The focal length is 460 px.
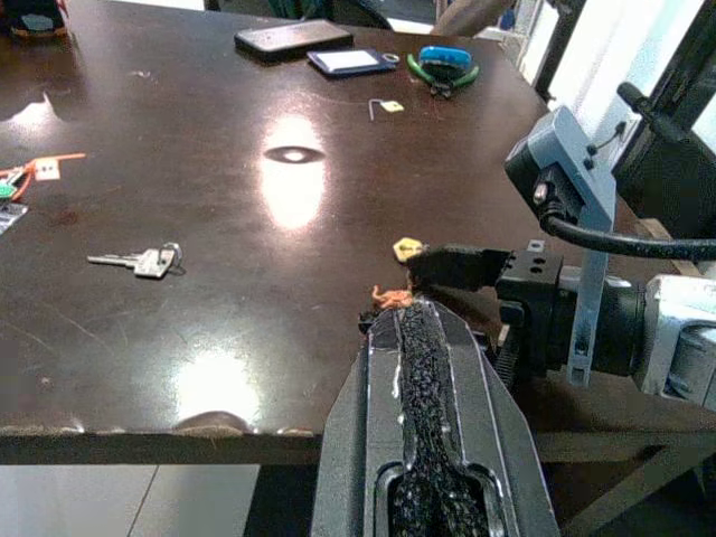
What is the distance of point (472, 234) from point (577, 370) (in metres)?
0.16

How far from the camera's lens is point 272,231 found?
337 mm

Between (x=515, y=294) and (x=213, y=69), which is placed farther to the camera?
(x=213, y=69)

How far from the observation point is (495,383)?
0.08m

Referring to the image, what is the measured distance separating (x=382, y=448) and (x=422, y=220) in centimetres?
31.1

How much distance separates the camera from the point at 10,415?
215mm

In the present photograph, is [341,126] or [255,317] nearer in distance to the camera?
[255,317]

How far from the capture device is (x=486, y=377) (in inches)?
3.10

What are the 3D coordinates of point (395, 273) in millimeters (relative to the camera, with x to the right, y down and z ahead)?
(22, 2, 317)

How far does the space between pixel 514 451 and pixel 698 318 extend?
0.17 m

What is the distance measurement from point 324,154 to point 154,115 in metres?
0.18

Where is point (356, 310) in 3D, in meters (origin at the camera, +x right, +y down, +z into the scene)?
(-0.005, 0.025, 0.289)

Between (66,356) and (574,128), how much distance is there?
277 millimetres

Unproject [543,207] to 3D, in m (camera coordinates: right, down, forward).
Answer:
(0.069, -0.024, 0.174)

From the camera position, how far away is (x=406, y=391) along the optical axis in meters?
0.08

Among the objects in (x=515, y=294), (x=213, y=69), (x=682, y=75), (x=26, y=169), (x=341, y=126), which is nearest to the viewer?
(x=515, y=294)

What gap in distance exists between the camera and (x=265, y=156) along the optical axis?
0.41 meters

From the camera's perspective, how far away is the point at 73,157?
1.244 feet

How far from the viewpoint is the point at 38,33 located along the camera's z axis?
0.55 m

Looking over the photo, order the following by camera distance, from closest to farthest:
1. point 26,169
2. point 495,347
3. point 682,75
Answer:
point 495,347, point 26,169, point 682,75

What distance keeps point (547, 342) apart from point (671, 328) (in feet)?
0.17

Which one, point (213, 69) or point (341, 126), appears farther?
point (213, 69)

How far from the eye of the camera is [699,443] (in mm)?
263
